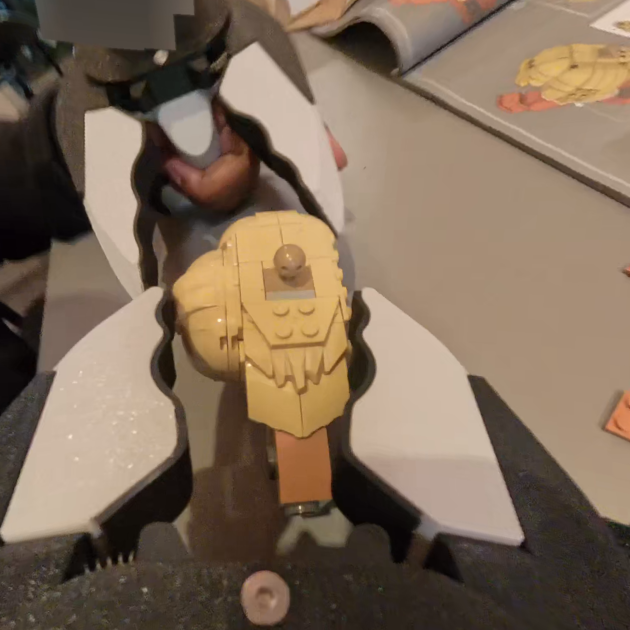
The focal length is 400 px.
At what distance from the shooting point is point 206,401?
203mm

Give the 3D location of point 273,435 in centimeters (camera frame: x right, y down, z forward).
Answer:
(-1.5, 4.0, 13.1)

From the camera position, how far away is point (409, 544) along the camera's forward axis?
68mm

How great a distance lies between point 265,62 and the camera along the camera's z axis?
0.568 ft

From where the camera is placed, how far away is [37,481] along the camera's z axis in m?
0.060

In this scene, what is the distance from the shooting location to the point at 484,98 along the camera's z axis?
9.87 inches

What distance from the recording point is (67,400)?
0.248 feet

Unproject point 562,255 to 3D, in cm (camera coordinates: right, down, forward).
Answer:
(10.3, -2.5, 18.9)

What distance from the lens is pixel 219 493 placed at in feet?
0.574

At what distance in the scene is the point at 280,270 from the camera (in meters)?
0.124

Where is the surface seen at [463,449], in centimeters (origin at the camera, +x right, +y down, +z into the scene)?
(2.6, 2.5, 7.8)

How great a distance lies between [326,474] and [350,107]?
26.0 centimetres

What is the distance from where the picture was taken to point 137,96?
0.171 metres

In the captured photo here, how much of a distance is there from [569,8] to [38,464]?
0.352 meters
